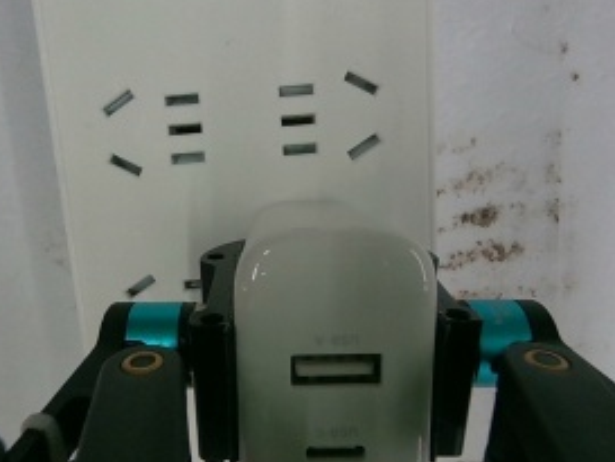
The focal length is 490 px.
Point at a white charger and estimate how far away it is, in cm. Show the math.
Pixel: (336, 379)
Edges: (237, 363), (431, 363)
Apparent span = 431 - 237 = 194 px
True span ≈ 3.1 cm
Depth = focal length * true span / apparent span = 490 * 3.1 / 194 = 7.8 cm
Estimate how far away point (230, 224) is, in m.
0.113
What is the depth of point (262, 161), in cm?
11.0
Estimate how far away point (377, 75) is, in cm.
10.6
